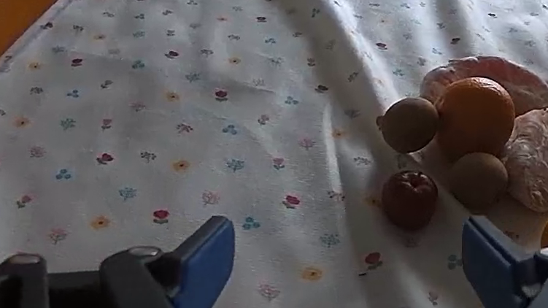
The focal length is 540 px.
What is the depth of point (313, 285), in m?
0.20
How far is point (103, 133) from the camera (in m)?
0.24
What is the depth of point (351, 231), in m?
0.22
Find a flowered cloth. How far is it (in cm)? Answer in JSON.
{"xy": [225, 69], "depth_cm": 29.8}
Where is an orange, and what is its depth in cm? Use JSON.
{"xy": [476, 109], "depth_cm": 25.1}
